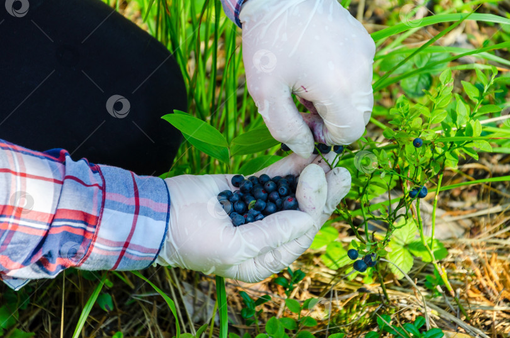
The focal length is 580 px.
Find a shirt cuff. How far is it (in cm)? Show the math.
Pixel: (128, 222)
Edges: (113, 269), (143, 177)
Size in the image = √((143 − 113)² + (269 − 177)²) = 97 px
Actual size ≈ 8.3 cm
Distance from the camera = focal length × actual size / size in the image = 580 × 8.3 / 97 = 49.6 cm
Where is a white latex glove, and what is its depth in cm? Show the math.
Pixel: (255, 238)
Edges: (161, 250), (346, 193)
Size in the image = √((346 − 161)² + (250 − 193)²) = 194 px
Actual size ≈ 17.1 cm
Distance from the camera = focal length × actual size / size in the image = 580 × 17.1 / 194 = 51.1 cm
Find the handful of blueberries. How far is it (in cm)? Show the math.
Pixel: (259, 197)
Edges: (221, 206), (295, 189)
Size in the image = √((295 − 221)² + (206 − 189)²) = 76 px
Actual size ≈ 6.8 cm
Distance from the camera = focal length × actual size / size in the image = 580 × 6.8 / 76 = 51.9 cm
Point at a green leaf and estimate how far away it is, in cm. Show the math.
Pixel: (196, 128)
Edges: (164, 115), (228, 143)
Size in the image = √((228 − 164)² + (143 − 115)²) = 70 px
Actual size ≈ 5.9 cm
Distance from the camera = focal length × actual size / size in the image = 580 × 5.9 / 70 = 48.9 cm
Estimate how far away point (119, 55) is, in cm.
57.5
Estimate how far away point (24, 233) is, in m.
0.444
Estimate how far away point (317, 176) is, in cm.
49.4
